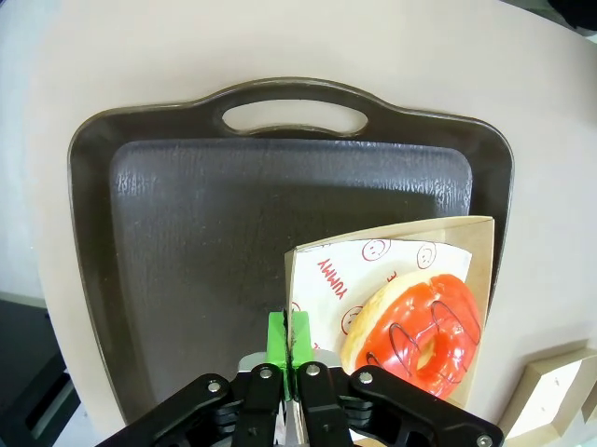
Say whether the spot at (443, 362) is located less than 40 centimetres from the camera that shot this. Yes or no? yes
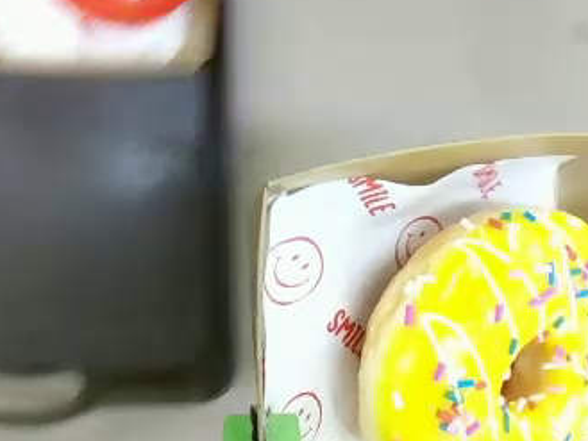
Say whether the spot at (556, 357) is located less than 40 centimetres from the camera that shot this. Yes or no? yes
